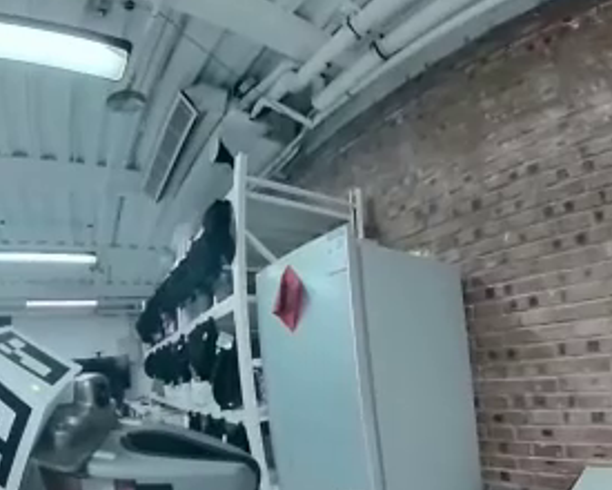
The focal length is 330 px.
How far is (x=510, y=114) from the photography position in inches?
43.79

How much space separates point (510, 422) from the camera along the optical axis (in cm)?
88.2

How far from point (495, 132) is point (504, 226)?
384 mm

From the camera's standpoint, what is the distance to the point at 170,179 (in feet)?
8.87

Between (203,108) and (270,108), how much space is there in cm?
39.7

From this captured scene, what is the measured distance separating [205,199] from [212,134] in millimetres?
902

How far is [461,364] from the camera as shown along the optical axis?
981 millimetres

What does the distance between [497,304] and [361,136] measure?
47.55 inches

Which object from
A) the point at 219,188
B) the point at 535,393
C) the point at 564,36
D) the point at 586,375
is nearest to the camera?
the point at 586,375

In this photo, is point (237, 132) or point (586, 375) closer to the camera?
point (586, 375)

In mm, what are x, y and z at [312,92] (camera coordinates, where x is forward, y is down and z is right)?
(1811, -788, 2)

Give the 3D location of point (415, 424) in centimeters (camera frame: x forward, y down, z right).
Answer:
(78.7, 48.1, 27.1)

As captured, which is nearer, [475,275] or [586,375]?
[586,375]

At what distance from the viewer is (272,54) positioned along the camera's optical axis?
198.0cm

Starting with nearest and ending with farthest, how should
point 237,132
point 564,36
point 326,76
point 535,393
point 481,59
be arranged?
point 535,393 → point 564,36 → point 481,59 → point 326,76 → point 237,132

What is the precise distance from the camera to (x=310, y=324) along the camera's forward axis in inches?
35.84

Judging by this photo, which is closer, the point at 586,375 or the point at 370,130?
the point at 586,375

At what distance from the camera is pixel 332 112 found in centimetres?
200.1

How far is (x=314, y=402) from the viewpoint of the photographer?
864 mm

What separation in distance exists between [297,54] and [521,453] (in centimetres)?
204.1

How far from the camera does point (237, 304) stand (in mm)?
1224

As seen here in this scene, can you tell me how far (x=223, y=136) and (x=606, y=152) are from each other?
6.408 ft

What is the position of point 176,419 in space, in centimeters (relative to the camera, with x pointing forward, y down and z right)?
(223.1, 113.3, -97.0)
